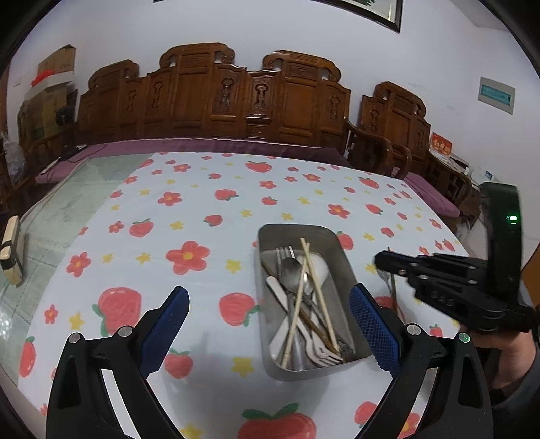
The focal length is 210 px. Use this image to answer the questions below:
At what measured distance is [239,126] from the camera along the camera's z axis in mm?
1179

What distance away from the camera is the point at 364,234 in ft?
1.36

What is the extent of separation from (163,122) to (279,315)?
4.550 feet

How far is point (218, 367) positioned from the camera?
0.19 meters

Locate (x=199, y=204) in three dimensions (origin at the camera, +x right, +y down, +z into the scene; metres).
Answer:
(-0.146, -0.053, 0.416)

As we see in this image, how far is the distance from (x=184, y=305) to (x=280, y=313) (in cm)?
17.2

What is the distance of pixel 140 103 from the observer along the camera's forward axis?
1.02m

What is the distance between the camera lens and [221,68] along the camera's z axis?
999 millimetres

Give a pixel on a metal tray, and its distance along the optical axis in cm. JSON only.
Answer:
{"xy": [348, 267], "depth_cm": 26.6}

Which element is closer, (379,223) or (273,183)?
(379,223)

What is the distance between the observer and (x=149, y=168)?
53.1cm

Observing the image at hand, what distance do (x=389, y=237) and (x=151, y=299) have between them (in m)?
0.48

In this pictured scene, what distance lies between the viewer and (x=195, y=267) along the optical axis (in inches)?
11.48

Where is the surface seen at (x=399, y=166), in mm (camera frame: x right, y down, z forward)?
(725, -351, 961)

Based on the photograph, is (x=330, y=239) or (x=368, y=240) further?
(x=368, y=240)

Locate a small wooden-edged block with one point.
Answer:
[10, 250]

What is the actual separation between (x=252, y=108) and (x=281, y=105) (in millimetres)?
187

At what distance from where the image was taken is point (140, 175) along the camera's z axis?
1.621 ft
